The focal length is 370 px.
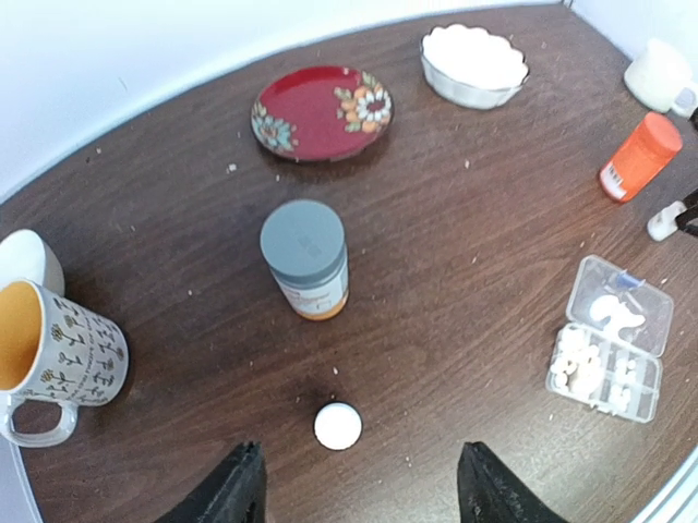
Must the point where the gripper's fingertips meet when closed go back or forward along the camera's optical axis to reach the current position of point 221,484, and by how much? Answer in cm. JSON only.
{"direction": "back", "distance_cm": 2.5}

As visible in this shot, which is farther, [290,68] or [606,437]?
[290,68]

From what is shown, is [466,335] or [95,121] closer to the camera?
[466,335]

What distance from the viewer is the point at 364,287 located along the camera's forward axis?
0.32 m

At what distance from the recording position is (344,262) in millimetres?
241

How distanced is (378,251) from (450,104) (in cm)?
22.1

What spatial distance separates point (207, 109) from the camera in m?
0.41

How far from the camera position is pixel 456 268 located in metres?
0.33

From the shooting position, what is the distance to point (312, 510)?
0.25m

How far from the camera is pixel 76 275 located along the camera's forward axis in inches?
12.71

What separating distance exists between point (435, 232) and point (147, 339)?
291 mm

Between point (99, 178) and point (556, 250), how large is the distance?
534mm

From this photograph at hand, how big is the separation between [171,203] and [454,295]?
0.992ft

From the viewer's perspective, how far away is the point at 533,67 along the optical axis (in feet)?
1.47

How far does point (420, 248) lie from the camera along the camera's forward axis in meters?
0.34

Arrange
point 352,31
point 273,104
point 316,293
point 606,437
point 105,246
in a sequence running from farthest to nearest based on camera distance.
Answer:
point 352,31
point 273,104
point 105,246
point 606,437
point 316,293

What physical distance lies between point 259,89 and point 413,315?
0.34m

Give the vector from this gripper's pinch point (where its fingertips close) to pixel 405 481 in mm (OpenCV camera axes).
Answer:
(35, 115, 169)

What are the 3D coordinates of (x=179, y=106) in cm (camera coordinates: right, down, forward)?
(-23.7, -21.9, 41.0)

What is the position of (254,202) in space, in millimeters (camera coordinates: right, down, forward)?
(-105, -71, 353)

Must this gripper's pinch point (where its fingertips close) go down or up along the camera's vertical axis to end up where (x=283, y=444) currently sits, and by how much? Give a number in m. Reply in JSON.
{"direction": "down", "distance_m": 0.086}

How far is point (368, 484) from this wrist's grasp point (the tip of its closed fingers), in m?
0.20

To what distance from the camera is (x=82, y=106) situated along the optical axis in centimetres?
36.8

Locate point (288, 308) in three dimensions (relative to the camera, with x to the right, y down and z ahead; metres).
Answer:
(-0.062, 0.031, 0.314)

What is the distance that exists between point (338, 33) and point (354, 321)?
42.9cm

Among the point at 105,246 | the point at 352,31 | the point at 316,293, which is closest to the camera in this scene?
the point at 316,293

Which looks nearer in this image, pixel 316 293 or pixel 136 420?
pixel 316 293
